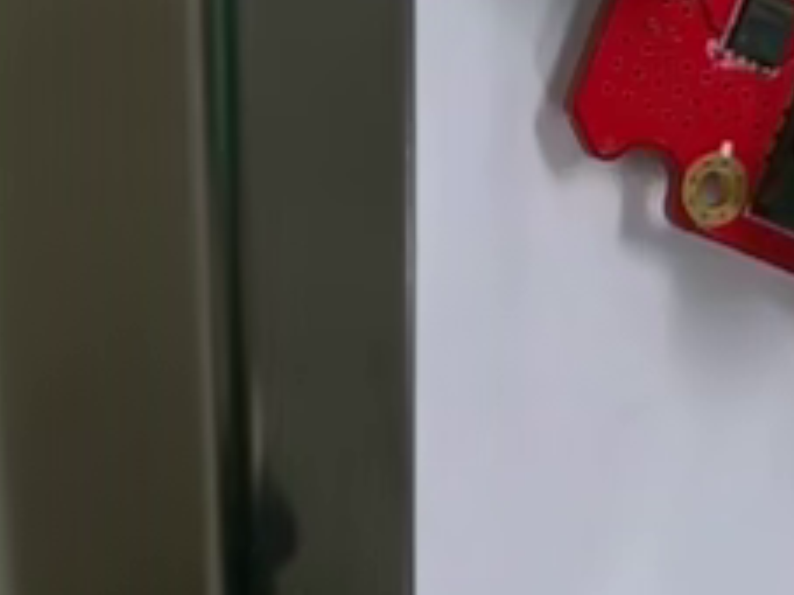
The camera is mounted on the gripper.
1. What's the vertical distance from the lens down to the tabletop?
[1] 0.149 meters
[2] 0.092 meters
[2] 0.092 meters
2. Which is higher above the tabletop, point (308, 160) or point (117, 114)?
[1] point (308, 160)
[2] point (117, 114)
[1] point (308, 160)
